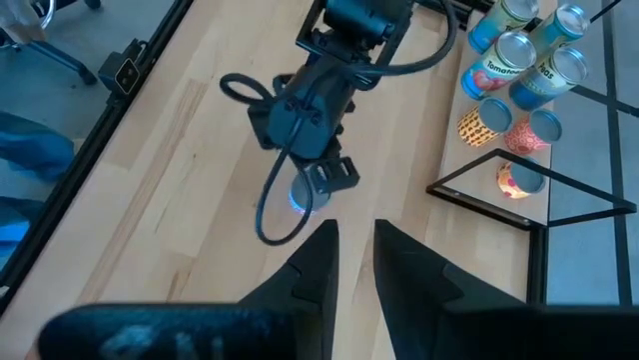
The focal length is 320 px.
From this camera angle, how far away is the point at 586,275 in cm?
153.0

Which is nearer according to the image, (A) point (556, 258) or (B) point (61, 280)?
(B) point (61, 280)

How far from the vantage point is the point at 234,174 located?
50.7 centimetres

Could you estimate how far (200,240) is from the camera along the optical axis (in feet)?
1.533

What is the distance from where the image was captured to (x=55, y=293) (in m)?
0.414

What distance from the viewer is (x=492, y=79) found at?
1.767 ft

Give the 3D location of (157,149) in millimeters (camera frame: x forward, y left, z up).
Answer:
(495, 247, 44)

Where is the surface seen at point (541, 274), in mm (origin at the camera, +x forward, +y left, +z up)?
(537, -376, -162)

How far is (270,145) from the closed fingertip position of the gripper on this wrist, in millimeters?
265

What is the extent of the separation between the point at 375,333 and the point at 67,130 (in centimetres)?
137.1

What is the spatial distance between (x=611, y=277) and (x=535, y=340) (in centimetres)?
211.9

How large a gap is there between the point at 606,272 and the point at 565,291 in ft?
0.906

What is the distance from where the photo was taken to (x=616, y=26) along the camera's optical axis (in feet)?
7.365

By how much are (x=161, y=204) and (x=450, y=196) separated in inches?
18.46

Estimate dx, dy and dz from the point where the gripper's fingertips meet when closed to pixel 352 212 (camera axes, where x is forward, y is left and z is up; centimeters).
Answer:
(41.7, -4.7, -3.7)

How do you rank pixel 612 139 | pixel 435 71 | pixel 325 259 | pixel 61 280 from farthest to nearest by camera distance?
1. pixel 612 139
2. pixel 435 71
3. pixel 61 280
4. pixel 325 259

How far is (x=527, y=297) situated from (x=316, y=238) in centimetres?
60.0

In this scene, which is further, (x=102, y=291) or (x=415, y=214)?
(x=415, y=214)

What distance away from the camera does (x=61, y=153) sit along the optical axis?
1099 mm

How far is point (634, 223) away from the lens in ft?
5.537

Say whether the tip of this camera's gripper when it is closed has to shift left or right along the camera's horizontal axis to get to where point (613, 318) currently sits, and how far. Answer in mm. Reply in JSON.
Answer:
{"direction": "right", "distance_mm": 20}

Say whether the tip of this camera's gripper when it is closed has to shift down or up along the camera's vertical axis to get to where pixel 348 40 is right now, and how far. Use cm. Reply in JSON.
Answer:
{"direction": "up", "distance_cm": 14.4}

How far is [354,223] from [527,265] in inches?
12.45

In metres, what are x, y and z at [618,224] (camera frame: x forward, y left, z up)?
(1.666, -1.567, -0.242)

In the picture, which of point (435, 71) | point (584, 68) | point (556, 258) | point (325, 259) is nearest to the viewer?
point (325, 259)

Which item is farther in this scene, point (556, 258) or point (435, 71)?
point (556, 258)

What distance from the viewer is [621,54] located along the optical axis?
2161 mm
